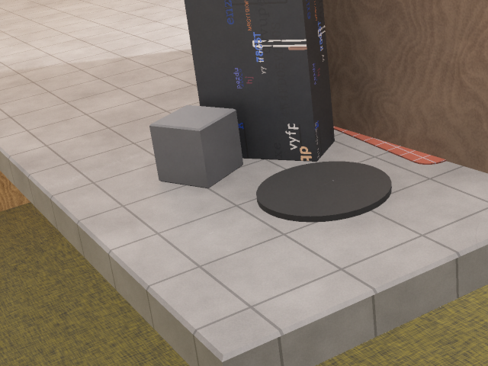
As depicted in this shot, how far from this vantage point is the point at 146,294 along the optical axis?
0.453 meters

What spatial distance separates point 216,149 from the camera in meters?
0.568

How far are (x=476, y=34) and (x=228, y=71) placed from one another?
175 mm

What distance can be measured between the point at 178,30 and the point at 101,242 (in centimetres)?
61.0

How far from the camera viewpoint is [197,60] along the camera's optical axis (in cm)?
59.4

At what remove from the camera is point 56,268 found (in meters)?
1.901

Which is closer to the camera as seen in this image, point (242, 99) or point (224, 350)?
point (224, 350)

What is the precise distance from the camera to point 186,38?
1.019 m

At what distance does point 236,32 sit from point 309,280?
212mm

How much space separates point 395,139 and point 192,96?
0.248 meters

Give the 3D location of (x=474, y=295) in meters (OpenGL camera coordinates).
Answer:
(0.444, -0.216, -1.580)

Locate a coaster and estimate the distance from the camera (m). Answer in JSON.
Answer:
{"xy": [324, 191], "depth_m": 0.528}

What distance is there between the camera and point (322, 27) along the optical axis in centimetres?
58.3

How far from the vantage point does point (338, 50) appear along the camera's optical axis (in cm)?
61.7

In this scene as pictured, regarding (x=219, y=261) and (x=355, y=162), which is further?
(x=355, y=162)

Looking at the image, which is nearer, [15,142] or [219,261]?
[219,261]

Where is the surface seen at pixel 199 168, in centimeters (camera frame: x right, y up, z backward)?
(-3.1, 1.0, -56.3)

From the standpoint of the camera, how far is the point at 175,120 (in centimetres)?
57.2
